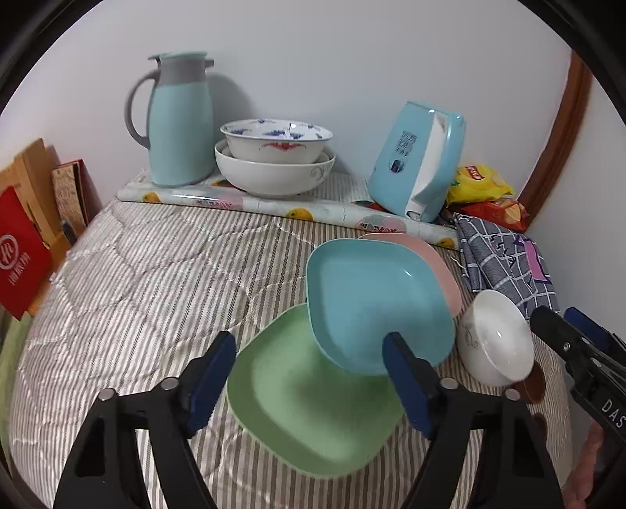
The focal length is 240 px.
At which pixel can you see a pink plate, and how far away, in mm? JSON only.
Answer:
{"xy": [438, 266], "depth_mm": 300}

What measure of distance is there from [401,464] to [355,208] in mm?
328

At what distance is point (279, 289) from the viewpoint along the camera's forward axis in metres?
0.27

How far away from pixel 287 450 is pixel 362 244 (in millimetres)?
206

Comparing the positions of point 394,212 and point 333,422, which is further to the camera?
point 394,212

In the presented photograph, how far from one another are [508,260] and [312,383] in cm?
38.7

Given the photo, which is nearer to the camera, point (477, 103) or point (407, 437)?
point (407, 437)

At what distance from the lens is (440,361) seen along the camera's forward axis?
0.17 metres

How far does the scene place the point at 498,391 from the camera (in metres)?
0.21

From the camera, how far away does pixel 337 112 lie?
0.39 m

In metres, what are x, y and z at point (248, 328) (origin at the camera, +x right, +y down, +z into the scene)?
(-0.060, 0.056, 0.230)

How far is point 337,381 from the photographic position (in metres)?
0.20

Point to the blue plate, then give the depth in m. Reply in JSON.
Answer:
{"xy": [376, 305], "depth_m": 0.225}

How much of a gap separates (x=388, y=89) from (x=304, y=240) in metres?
0.34

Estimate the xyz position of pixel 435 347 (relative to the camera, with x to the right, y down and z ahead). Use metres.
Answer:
(0.112, 0.067, 0.187)

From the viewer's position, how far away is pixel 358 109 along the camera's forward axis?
380 mm

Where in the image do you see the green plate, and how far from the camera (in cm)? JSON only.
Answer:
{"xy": [309, 407], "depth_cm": 18.5}

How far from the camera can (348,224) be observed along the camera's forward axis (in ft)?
1.11

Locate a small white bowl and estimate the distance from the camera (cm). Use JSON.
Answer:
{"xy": [495, 339], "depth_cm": 23.8}

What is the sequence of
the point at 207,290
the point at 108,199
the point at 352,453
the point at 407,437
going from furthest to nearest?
the point at 108,199
the point at 207,290
the point at 407,437
the point at 352,453

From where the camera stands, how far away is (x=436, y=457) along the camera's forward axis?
43 millimetres
